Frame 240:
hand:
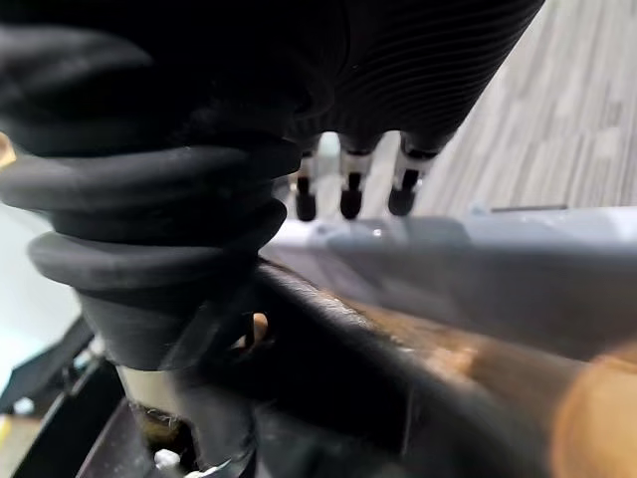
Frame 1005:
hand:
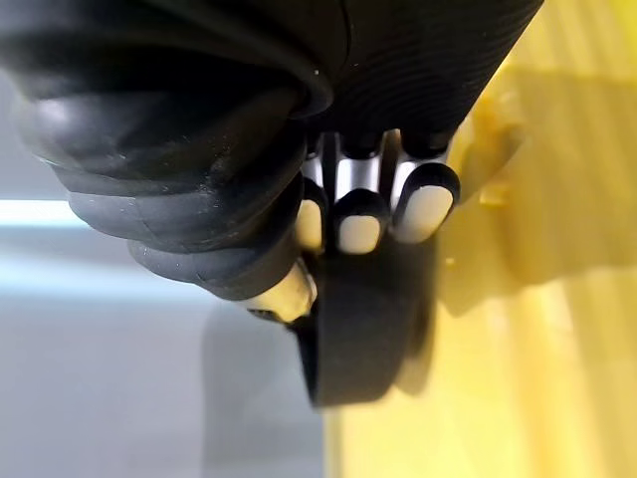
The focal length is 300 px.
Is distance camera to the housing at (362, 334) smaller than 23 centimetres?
yes
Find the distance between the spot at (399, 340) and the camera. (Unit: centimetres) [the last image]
~14.0 centimetres
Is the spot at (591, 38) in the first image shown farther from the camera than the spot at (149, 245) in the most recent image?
yes
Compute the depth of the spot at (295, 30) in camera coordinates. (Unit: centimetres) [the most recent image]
~5.3 centimetres
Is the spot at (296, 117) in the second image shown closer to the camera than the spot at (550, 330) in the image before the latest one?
yes
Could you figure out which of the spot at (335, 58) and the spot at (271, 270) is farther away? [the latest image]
the spot at (271, 270)
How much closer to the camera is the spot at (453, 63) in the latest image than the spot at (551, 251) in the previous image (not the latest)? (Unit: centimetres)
5.1 centimetres
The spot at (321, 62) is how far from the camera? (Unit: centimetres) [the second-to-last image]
~5.5 centimetres
